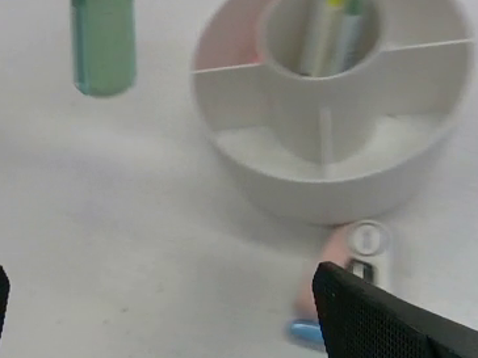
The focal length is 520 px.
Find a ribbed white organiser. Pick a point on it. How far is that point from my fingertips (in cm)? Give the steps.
Where the fingertips would meet: at (160, 268), depth: about 14.9 cm
Ribbed white organiser: at (367, 126), depth: about 28.6 cm
Forward = object depth - fingertip depth = 28.6 - 14.9 = 13.7 cm
Right of the fingertips: about 11.3 cm
Down from the fingertips: about -6.2 cm
Distance = sqrt(forward^2 + right^2 + down^2) = sqrt(13.7^2 + 11.3^2 + (-6.2)^2) = 18.8 cm
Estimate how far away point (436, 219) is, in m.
0.322
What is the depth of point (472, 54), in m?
0.256
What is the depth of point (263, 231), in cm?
35.2
